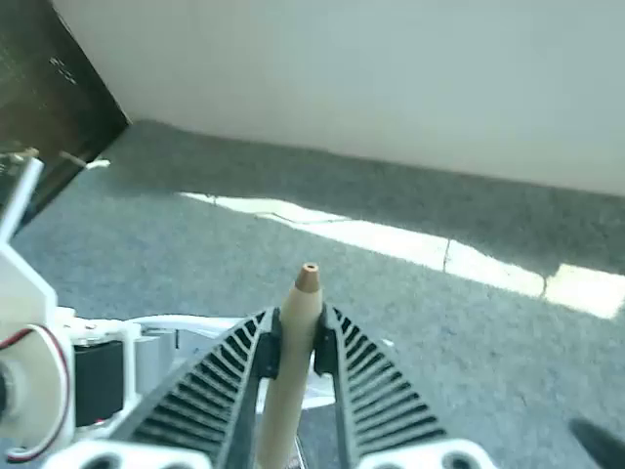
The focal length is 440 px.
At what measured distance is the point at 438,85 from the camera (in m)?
0.460

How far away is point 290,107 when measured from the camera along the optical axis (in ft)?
1.905

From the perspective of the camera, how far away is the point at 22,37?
614 millimetres

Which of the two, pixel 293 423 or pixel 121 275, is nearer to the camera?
pixel 293 423

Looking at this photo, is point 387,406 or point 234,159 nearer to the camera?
point 387,406

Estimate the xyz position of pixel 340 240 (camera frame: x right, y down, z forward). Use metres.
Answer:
(0.019, 0.007, 0.509)

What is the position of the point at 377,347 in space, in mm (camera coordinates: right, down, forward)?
(13, 28, 110)

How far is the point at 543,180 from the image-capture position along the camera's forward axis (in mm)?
495

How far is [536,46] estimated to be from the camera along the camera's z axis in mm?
387

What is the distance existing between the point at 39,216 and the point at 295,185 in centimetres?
39.6

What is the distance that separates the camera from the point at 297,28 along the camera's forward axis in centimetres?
48.0

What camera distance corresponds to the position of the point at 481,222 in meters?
0.484

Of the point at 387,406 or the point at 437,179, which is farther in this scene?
the point at 437,179

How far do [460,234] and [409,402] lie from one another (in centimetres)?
41.2

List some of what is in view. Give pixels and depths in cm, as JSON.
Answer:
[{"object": "pen", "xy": [304, 294], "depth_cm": 12.8}]

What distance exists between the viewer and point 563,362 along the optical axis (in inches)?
14.80

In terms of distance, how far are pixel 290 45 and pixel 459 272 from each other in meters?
0.313

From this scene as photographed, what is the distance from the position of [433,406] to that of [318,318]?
1.98 inches
